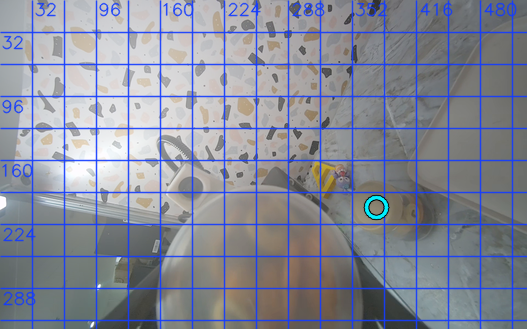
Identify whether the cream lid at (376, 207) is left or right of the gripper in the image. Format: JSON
{"result": "right"}
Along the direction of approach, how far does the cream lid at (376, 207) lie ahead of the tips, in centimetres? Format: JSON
{"result_cm": 17.7}
